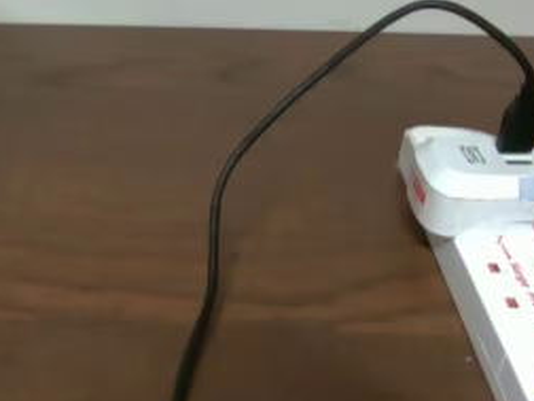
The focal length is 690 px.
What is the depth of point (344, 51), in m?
0.544
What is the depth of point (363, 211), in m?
0.386
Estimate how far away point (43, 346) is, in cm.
30.5
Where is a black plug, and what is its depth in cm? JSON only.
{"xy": [520, 124], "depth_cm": 32.4}
